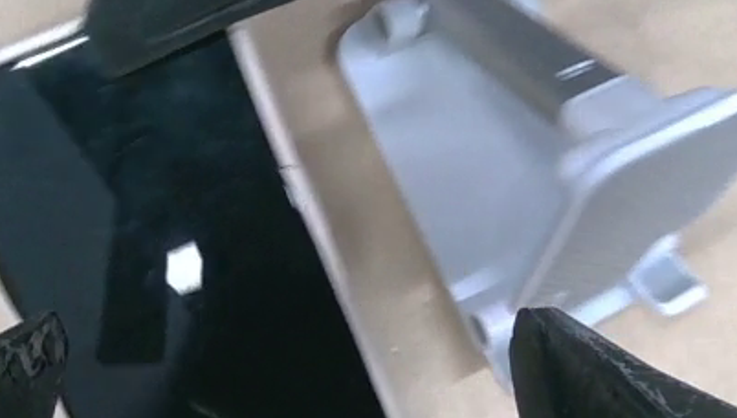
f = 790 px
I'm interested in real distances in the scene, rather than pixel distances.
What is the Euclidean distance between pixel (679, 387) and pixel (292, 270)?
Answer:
Straight line: 0.102 metres.
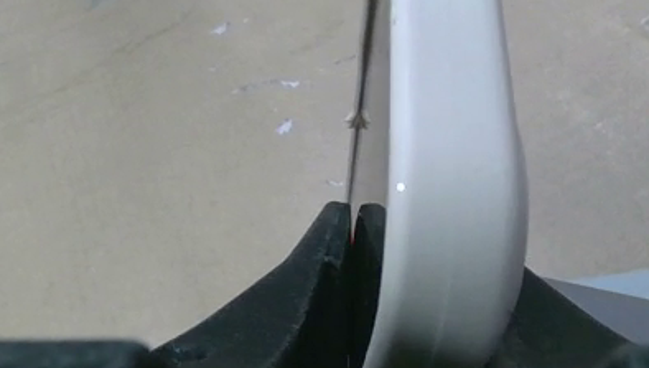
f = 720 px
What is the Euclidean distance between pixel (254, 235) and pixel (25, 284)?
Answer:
Straight line: 0.098 metres.
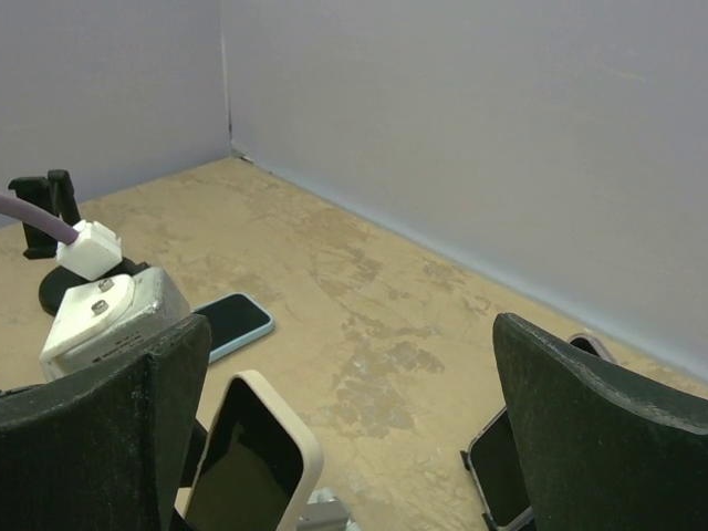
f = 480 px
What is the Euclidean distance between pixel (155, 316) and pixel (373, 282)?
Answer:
Straight line: 0.461 metres.
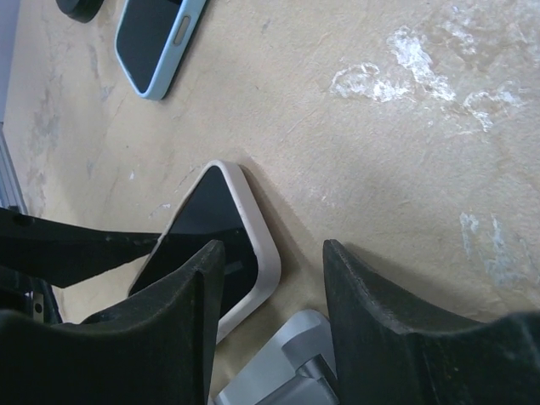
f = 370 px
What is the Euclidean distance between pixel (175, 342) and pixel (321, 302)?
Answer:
Straight line: 0.091 metres.
